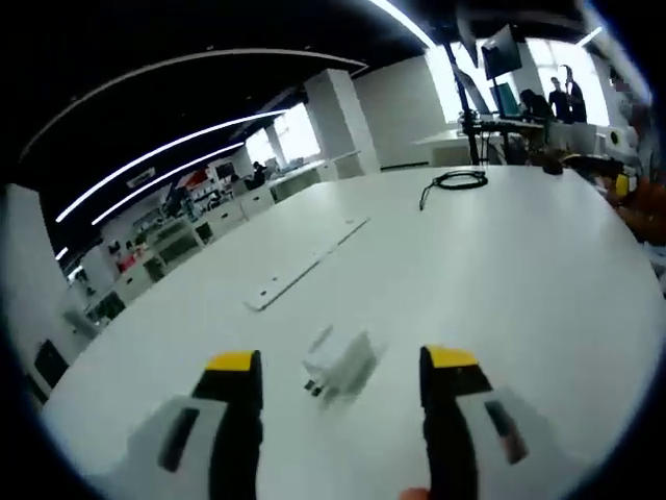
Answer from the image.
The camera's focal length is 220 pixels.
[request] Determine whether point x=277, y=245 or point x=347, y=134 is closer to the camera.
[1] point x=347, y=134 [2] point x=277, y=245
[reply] [2] point x=277, y=245
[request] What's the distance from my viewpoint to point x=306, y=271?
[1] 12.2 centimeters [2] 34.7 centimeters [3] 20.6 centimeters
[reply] [2] 34.7 centimeters
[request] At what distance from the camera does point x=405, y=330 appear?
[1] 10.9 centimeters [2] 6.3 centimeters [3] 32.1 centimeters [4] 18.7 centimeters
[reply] [4] 18.7 centimeters
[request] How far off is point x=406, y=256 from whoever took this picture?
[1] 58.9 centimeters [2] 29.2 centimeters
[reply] [2] 29.2 centimeters
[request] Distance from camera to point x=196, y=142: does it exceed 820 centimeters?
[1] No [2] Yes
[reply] [1] No
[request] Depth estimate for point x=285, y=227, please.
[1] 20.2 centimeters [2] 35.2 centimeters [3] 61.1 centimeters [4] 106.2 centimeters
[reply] [3] 61.1 centimeters
